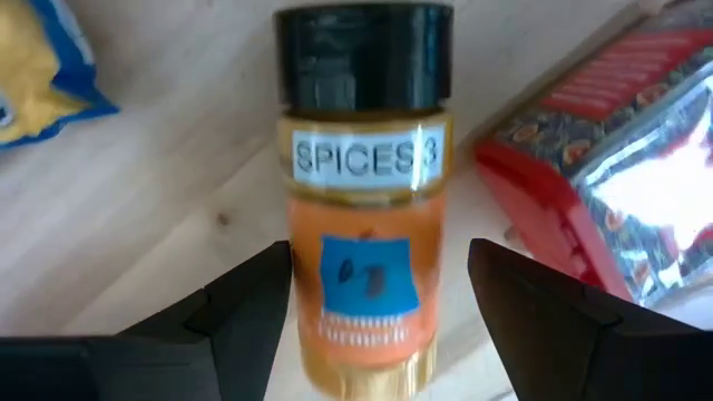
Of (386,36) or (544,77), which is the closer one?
(386,36)

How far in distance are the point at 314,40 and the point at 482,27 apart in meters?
0.069

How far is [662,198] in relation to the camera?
9.9 cm

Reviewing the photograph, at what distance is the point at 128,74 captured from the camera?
108mm

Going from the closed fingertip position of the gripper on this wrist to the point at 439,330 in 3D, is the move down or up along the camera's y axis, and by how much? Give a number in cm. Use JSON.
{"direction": "down", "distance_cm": 4.0}

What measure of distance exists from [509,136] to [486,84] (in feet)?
0.076

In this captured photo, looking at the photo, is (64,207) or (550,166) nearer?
(550,166)

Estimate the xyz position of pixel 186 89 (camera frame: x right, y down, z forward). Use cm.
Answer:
(-5.2, -3.4, 11.2)

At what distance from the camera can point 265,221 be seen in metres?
0.131

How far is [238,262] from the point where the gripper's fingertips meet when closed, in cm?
6.0

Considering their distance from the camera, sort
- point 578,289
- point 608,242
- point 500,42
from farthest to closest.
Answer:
point 500,42 → point 608,242 → point 578,289

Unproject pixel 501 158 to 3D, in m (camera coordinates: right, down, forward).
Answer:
(0.044, -0.012, 0.109)

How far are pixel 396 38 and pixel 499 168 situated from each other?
5.5 centimetres

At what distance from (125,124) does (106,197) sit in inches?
1.03

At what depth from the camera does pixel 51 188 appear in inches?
4.57

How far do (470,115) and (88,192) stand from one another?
132 mm

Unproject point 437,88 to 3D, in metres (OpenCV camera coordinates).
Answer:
(0.020, -0.026, 0.087)

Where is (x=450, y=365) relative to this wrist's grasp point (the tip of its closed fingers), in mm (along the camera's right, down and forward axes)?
(34, 60, 60)

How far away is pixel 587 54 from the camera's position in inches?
4.99

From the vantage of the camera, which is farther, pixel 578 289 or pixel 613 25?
pixel 613 25

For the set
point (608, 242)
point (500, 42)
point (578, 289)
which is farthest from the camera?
point (500, 42)

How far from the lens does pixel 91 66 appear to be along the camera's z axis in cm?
9.5

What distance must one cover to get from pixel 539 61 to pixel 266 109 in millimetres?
95

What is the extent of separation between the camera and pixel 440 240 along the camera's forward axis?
10.0 cm

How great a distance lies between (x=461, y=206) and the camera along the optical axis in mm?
140

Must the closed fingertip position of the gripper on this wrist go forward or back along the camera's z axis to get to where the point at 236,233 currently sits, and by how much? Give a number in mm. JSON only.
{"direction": "forward", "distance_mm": 22}

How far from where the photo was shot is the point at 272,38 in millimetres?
111
